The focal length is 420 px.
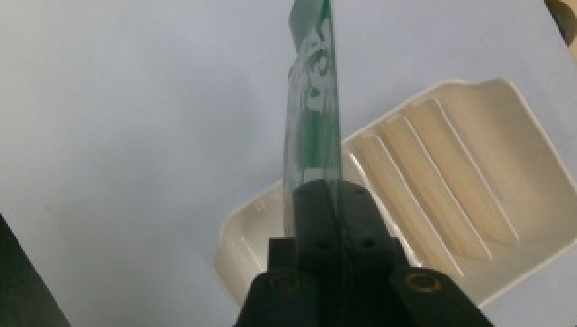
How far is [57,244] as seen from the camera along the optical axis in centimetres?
36.4

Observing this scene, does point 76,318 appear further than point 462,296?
Yes

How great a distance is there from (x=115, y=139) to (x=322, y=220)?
0.31 meters

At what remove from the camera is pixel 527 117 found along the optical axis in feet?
0.94

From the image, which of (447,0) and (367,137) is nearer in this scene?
(367,137)

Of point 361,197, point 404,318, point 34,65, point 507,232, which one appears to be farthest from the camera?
point 34,65

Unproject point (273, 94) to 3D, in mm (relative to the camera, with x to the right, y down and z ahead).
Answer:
(-12, -59, 368)

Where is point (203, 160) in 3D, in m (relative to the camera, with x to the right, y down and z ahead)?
(-0.073, -0.002, 0.366)

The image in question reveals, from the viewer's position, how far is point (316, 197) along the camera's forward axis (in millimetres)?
113

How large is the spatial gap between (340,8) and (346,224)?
314 mm

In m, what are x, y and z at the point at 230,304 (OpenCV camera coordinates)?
(-0.051, 0.125, 0.366)

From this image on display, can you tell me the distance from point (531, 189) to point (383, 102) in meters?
0.14

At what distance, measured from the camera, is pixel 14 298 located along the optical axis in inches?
18.27

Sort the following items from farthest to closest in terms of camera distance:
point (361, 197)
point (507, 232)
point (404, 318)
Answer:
point (507, 232) → point (361, 197) → point (404, 318)

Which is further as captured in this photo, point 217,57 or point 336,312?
point 217,57

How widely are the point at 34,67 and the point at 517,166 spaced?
0.40m

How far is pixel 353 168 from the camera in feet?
1.18

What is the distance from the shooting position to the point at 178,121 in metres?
0.36

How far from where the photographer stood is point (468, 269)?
12.85 inches

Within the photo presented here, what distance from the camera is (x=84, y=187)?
14.33 inches

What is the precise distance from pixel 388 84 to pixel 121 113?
0.757ft

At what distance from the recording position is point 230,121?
36.7 centimetres

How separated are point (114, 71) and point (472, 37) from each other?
1.016 ft
